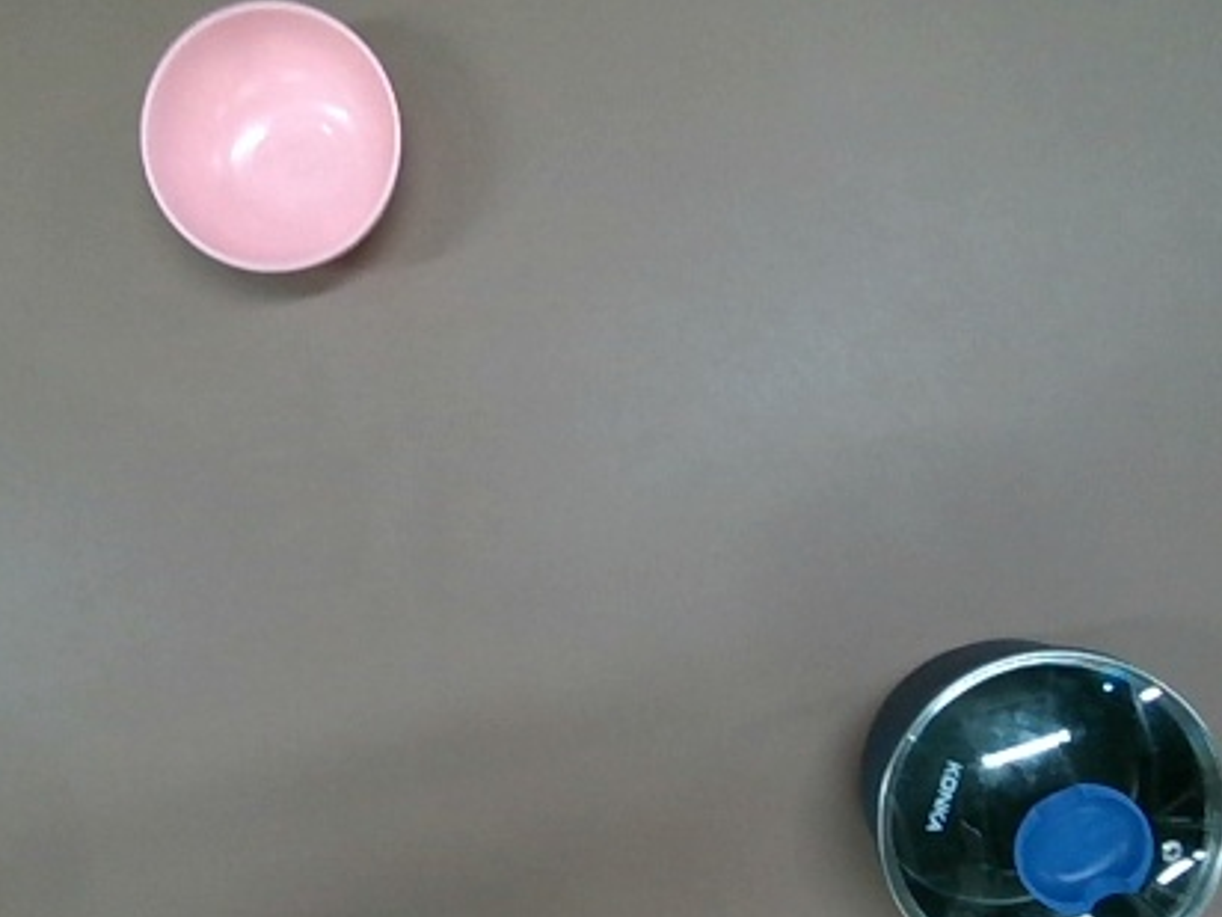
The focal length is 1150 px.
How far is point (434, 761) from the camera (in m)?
0.663
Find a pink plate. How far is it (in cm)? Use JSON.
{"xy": [268, 123], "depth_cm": 63.2}
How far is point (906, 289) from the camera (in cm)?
62.3
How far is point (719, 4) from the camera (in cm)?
61.5
